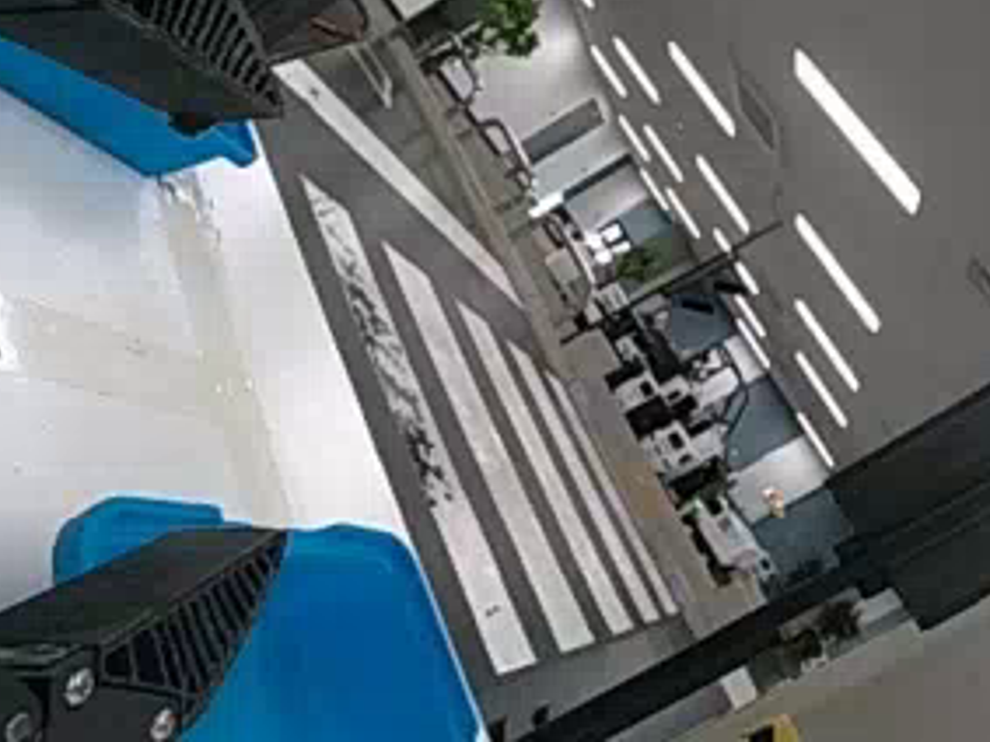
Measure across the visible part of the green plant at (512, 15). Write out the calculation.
Actual size ≈ 59.3 cm
Edge pixels: (479, 12), (535, 18)
Size in pixels = √((535 - 479)² + (18 - 12)²) = 56 px
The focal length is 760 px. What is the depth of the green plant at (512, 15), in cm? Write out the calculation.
Distance from the camera = focal length · actual size / size in pixels = 760 · 59.3 / 56 = 804.8 cm
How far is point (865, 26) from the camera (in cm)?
388.4
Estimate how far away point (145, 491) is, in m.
0.395
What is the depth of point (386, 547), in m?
0.443
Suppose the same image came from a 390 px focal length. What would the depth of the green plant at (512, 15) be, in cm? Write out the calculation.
Distance from the camera = focal length · actual size / size in pixels = 390 · 59.3 / 56 = 413.0 cm
